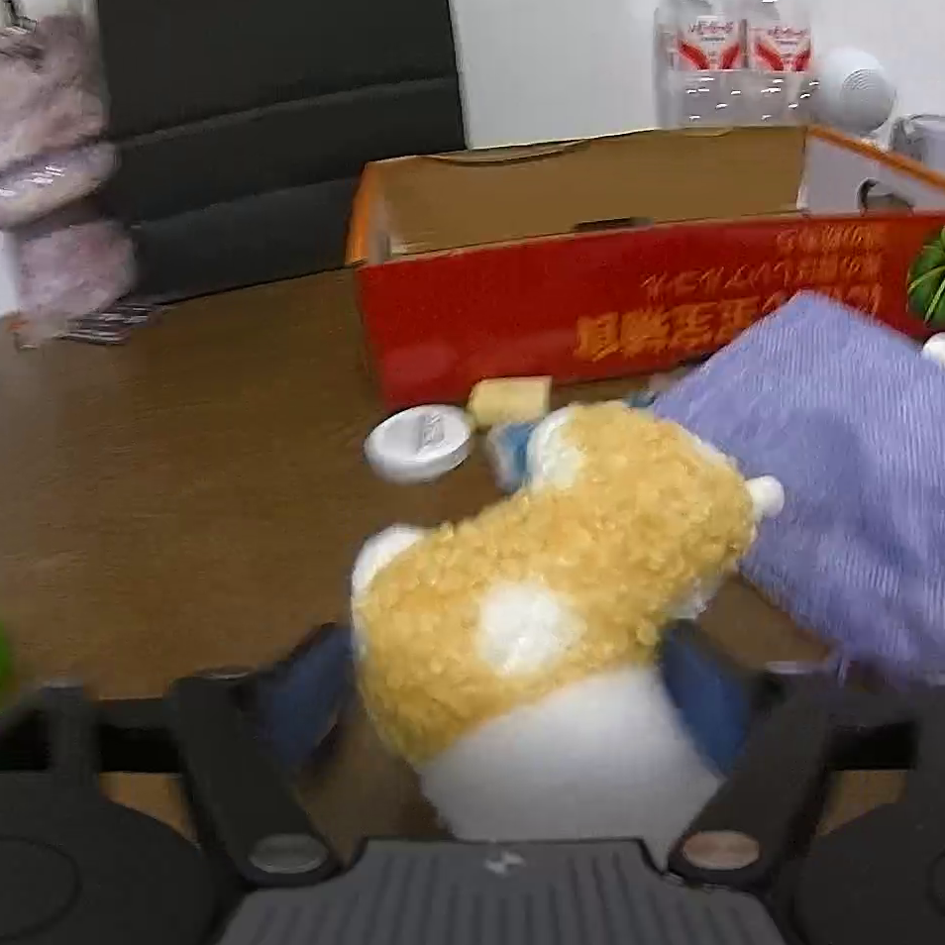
Prompt: Looking at the picture, what's the actual width of the small white cap at 420,444, in centimetres?
Response: 4.1 cm

Prompt: I need the actual distance from the small white cap at 420,444 to the red cardboard box at 635,252, not the on-screen one. (in centimetres)
Response: 11.5 cm

